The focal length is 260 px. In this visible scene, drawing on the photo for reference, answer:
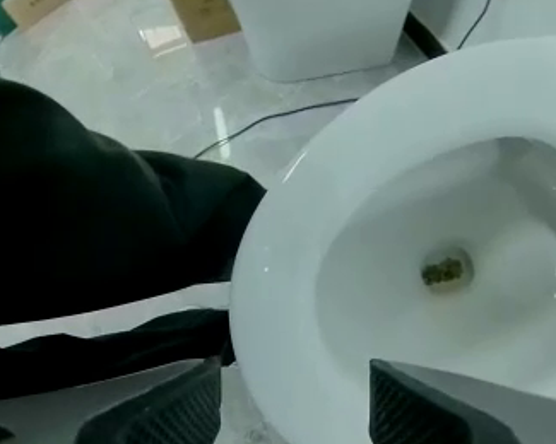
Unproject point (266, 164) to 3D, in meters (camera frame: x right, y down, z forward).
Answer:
(-0.034, -0.158, 0.703)

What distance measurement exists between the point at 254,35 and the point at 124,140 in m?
0.548

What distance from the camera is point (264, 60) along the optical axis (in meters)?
0.725

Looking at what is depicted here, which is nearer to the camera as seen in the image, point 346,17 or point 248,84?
point 346,17

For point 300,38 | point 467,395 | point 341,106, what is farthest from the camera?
point 341,106

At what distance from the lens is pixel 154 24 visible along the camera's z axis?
1.062m

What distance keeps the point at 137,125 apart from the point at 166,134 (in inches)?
5.76

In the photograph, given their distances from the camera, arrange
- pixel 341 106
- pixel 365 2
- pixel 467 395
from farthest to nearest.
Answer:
pixel 341 106
pixel 365 2
pixel 467 395

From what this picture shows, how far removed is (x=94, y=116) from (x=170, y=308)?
83.0 cm

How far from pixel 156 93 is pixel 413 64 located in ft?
3.013

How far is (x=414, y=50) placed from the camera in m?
0.768

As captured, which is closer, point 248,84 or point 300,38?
point 300,38

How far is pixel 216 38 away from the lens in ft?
3.061

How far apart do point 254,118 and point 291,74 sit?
0.187 m

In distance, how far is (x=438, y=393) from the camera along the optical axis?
0.171 ft

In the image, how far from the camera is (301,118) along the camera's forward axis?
2.419ft

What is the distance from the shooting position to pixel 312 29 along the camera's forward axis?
59.6 centimetres

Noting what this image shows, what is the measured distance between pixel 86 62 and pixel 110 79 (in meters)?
0.345

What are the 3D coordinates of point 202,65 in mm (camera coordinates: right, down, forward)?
(-286, -589, 883)

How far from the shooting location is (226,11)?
0.835 m

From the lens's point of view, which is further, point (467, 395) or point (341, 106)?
point (341, 106)

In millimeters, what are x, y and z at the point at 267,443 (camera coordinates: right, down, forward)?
(-31, 516, 484)

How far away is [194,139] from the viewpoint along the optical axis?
0.767m
